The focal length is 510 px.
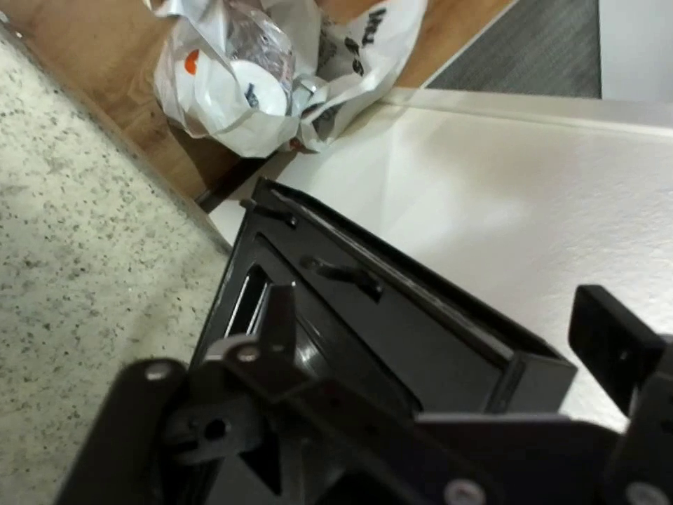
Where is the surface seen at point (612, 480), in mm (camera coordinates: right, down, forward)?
(39, 32, 72)

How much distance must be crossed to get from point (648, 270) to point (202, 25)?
2.387ft

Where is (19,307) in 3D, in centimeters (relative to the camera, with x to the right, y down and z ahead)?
(-21.2, 3.7, 34.5)

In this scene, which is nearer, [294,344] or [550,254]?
[294,344]

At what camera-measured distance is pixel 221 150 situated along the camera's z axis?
120.1cm

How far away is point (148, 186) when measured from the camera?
13.89 inches

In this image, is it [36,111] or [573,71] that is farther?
[573,71]

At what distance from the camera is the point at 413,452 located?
0.255 feet

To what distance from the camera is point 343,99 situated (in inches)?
33.30

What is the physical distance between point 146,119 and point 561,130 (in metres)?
0.872

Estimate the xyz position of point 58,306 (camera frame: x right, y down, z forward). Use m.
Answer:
(-0.191, 0.037, 0.354)

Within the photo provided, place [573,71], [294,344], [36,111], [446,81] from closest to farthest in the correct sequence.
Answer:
[294,344] < [36,111] < [446,81] < [573,71]

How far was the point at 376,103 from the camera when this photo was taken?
3.292ft

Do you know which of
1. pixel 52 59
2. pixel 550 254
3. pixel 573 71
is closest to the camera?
pixel 550 254

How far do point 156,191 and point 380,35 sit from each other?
0.714m

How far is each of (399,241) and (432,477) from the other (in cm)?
57.2

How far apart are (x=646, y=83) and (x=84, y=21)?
58.53 inches

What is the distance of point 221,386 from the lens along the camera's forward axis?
0.369ft

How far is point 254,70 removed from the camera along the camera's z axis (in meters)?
0.794

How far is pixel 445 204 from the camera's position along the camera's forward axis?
632 mm

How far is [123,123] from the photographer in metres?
1.109

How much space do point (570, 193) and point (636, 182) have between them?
0.059 m

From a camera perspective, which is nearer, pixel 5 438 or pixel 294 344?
pixel 294 344
